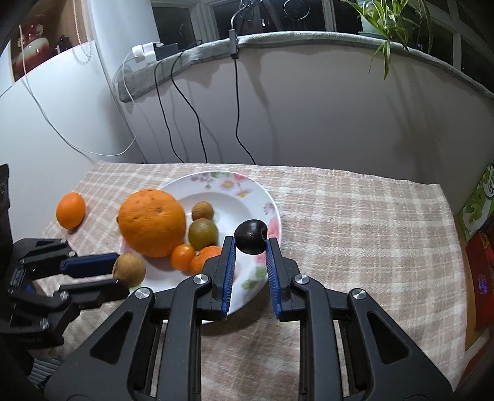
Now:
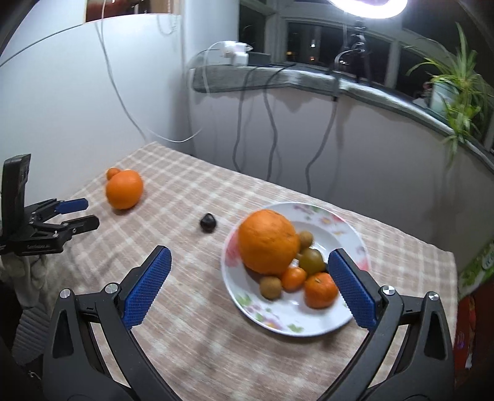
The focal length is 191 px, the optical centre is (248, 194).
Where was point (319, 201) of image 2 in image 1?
[238, 166]
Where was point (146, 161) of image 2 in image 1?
[92, 181]
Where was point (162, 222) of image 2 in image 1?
[97, 229]
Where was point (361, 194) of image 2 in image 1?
[309, 146]
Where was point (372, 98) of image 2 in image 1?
[278, 39]
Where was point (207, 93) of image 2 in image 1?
[132, 100]
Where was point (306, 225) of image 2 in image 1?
[206, 194]
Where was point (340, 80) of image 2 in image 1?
[238, 36]
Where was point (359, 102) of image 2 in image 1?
[267, 49]
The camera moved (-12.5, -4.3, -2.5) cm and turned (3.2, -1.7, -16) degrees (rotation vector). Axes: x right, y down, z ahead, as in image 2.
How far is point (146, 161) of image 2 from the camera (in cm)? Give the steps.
In image 1: (92, 181)
Lens distortion: too large to triangulate
Depth by eye: about 41.4 cm
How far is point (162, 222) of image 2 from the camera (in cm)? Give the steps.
In image 1: (97, 229)
Lens distortion: too large to triangulate
Depth by eye: about 27.9 cm
